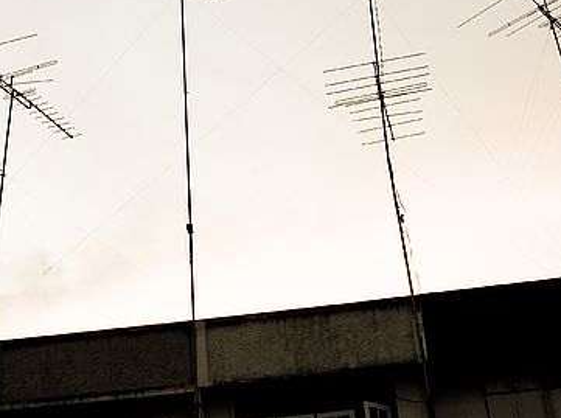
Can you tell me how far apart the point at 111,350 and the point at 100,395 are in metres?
0.86

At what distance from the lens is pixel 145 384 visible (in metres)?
18.1

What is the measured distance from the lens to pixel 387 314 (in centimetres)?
1789

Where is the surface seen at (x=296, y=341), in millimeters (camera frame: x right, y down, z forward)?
(260, 2416, 18010)

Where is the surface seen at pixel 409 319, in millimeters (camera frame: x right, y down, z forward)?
(2276, 1974, 17795)

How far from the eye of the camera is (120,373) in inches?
718

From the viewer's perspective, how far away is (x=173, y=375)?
18.1 meters

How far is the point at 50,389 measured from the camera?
18.3m

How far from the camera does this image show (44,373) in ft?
60.5

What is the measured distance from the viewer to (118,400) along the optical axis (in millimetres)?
18005

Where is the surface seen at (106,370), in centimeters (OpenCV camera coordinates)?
(-329, 305, 1829)

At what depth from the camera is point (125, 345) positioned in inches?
725

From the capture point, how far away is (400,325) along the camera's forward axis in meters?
17.8
